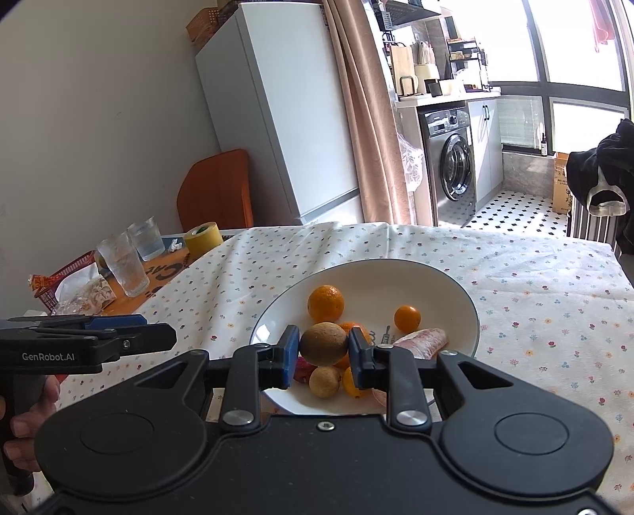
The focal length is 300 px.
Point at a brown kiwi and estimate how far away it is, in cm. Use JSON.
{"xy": [322, 344], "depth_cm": 12.6}
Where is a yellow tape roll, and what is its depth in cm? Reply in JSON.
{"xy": [203, 238], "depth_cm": 57.1}
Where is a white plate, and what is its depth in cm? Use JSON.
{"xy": [375, 287], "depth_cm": 32.6}
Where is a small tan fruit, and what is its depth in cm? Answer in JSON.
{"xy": [324, 380], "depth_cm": 22.3}
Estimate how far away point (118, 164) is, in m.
1.031
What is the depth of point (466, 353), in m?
0.200
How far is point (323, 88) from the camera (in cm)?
101.7
